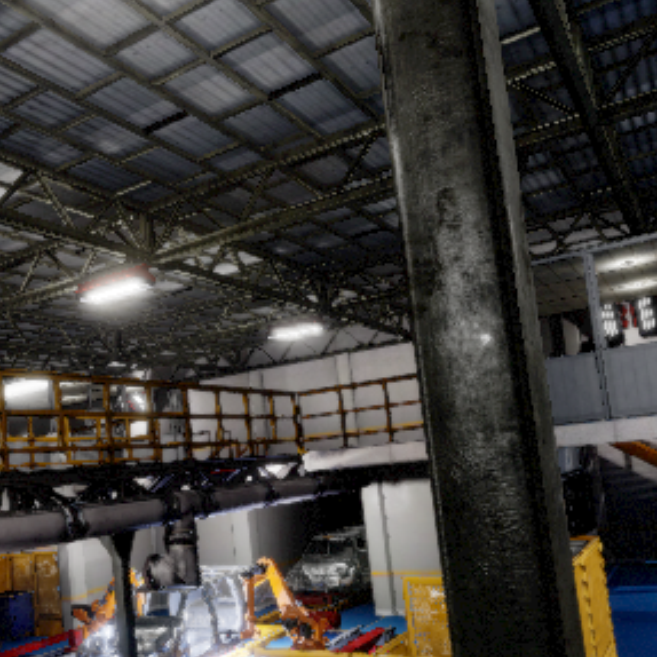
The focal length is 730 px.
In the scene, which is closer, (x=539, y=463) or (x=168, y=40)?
(x=539, y=463)

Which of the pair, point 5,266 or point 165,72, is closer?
point 165,72

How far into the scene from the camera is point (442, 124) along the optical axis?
326 centimetres

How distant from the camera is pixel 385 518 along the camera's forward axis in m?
18.5

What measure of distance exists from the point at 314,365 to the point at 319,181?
1538cm

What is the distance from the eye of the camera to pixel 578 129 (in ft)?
35.4

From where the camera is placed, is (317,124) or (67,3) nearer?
(67,3)

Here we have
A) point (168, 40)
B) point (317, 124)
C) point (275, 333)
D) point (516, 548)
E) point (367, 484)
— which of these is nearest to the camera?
point (516, 548)

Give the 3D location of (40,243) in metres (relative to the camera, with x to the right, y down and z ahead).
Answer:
(-6.18, -1.78, 15.05)

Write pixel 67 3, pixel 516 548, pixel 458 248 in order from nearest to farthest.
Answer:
pixel 516 548 < pixel 458 248 < pixel 67 3

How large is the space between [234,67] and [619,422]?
8.62 meters

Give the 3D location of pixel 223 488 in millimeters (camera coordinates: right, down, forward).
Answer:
(-1807, 2711, 11938)

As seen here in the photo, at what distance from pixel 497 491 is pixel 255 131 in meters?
9.80

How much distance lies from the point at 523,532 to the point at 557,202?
15.8 m

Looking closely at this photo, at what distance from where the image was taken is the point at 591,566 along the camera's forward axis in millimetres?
11953

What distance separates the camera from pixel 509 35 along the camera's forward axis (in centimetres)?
1042

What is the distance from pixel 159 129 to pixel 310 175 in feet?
11.8

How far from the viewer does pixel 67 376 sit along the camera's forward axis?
9.85 m

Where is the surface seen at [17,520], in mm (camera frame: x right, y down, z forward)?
(-3635, 2242, 7881)

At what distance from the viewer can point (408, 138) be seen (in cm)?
332

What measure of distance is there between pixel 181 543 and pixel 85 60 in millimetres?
6815

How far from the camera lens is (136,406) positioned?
3269cm

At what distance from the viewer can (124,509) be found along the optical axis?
9.56 metres
